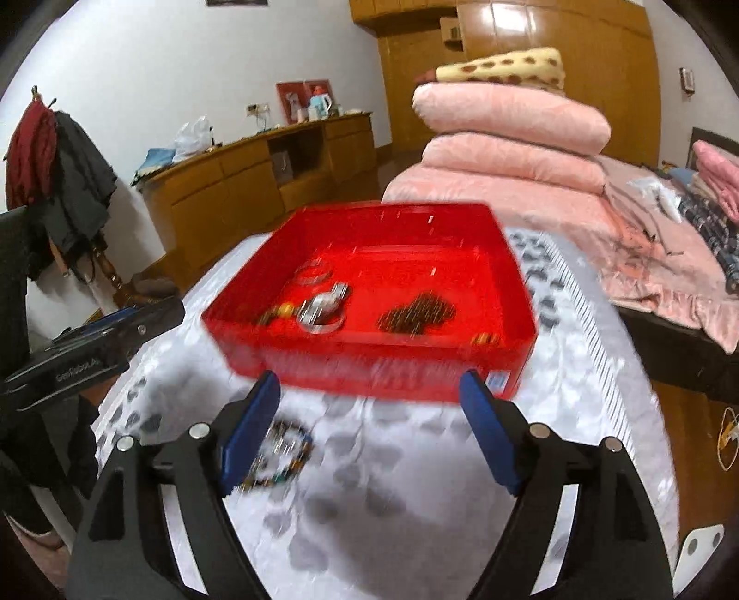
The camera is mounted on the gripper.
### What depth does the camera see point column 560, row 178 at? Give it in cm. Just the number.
65.9

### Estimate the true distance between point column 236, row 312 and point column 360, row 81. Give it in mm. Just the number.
3669

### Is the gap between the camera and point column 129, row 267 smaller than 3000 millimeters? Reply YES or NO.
YES

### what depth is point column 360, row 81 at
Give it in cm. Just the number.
270.5

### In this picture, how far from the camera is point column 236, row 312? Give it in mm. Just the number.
243

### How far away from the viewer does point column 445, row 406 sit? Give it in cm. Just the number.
18.9

